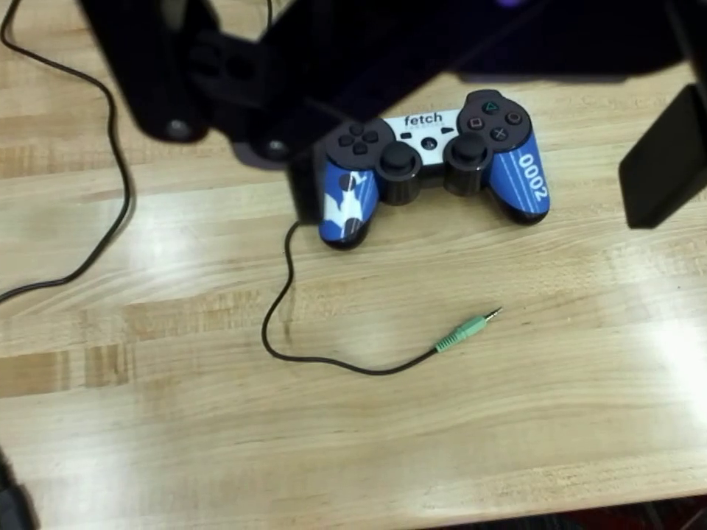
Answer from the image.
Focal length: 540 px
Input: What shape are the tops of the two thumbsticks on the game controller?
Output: The tops of the thumbsticks are round.
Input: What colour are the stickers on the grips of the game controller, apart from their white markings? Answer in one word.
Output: Blue
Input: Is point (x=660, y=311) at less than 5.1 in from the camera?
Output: Nope.
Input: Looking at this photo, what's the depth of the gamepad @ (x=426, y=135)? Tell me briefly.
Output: Looks like 11.9 in.
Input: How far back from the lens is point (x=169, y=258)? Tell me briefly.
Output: Somewhere near 12.1 in.
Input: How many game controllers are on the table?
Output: There is one game controller on the table.
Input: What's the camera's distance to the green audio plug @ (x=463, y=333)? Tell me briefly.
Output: It's about 11.3 in away.
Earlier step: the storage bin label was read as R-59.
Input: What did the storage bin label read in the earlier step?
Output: The storage bin label read R-59.
